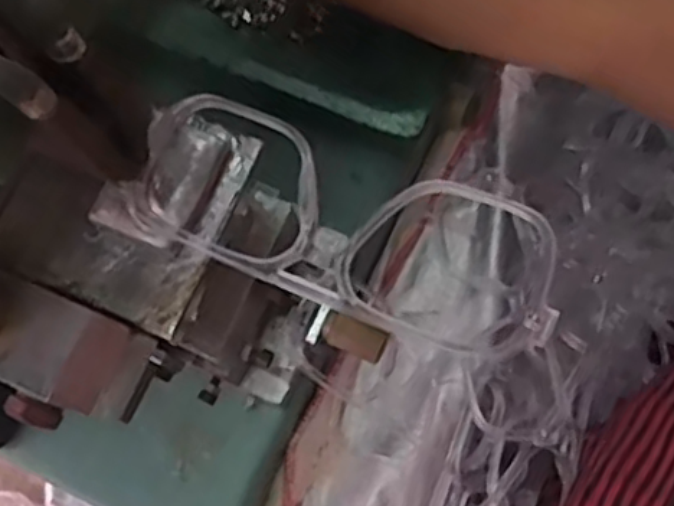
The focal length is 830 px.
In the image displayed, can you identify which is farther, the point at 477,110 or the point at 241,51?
the point at 477,110

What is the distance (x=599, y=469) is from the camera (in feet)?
1.252

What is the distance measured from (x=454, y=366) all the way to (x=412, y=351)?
2.5 cm

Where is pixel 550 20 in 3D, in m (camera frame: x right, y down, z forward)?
(0.098, -0.106, 0.376)

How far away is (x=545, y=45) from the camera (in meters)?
0.381

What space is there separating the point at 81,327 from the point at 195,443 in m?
0.157

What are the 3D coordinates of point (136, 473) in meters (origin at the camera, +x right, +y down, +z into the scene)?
(-0.097, 0.106, 0.403)

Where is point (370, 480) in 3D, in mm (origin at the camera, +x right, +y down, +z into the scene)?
(18, 119, 436)

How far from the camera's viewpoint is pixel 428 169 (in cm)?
47.5

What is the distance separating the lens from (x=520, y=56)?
1.263 feet

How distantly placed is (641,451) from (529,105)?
22.4cm

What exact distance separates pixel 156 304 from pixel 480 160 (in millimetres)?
268

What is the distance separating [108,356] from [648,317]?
1.057 feet

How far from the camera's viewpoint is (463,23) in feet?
1.236

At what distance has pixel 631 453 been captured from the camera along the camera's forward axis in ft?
1.198

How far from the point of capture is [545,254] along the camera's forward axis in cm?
43.6

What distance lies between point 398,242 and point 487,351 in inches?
3.22

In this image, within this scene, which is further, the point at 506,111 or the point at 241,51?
the point at 506,111

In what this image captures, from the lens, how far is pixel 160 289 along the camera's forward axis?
0.908 ft

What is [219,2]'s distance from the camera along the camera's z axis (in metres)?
0.451
